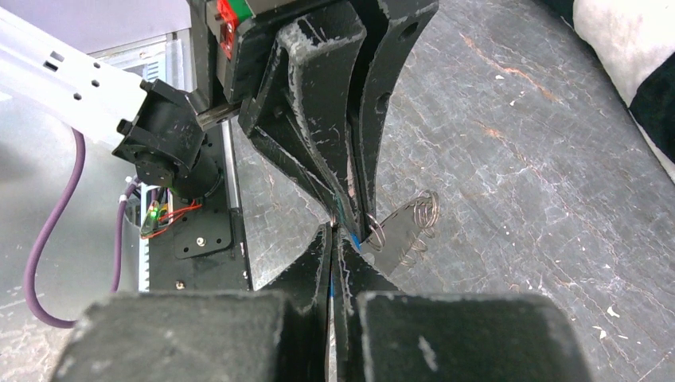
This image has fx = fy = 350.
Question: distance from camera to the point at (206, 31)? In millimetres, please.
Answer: 96 mm.

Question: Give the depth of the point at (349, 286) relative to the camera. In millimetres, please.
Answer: 80 mm.

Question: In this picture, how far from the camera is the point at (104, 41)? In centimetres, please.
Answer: 57.4 cm.

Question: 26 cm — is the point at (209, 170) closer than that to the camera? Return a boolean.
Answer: False

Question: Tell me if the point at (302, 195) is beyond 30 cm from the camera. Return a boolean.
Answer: True

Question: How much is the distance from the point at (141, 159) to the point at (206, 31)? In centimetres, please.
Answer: 26.6 cm.

